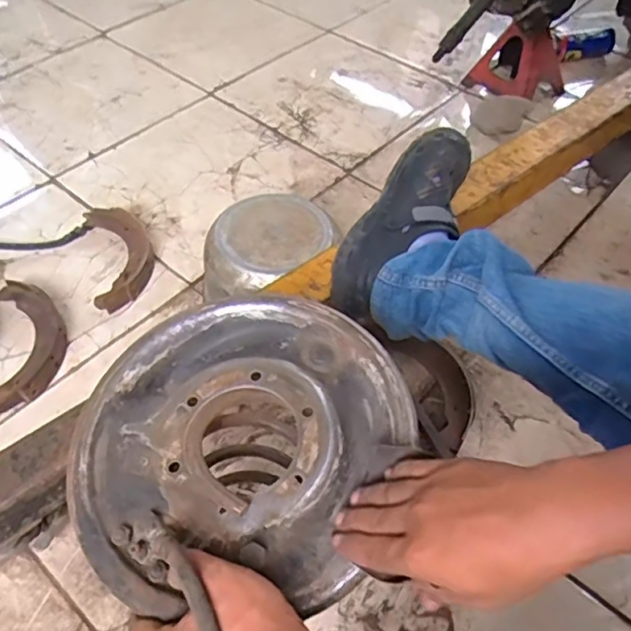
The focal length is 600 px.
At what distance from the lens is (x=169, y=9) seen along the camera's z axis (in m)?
1.48

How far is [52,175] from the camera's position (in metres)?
1.12

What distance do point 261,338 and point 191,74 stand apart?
99.6 cm

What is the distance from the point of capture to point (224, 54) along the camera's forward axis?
1396mm

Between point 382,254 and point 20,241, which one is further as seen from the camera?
point 20,241

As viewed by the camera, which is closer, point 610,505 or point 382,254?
point 610,505

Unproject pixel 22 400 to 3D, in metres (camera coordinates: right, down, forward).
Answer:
(-0.399, 0.115, 0.810)

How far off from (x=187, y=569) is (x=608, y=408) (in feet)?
1.19

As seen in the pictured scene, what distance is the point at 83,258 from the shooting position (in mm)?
993

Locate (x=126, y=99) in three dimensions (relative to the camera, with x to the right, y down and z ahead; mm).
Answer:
(-399, -457, 1259)

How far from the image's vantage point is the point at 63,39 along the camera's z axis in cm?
138.7

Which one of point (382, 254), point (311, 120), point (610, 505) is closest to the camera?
point (610, 505)

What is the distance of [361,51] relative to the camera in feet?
4.71

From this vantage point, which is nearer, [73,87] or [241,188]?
[241,188]

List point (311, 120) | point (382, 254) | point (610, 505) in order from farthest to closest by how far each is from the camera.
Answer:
point (311, 120) → point (382, 254) → point (610, 505)

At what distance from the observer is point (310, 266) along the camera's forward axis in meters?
0.77

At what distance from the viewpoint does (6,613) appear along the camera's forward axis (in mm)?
662

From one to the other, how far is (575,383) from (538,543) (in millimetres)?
252

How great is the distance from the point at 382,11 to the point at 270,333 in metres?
1.29

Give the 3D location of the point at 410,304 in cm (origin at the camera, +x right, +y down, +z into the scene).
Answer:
(10.3, -1.2, 64.9)

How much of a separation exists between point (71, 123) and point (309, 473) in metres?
1.03

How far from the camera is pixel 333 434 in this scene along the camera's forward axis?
476 mm

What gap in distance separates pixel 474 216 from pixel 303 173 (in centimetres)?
39.4
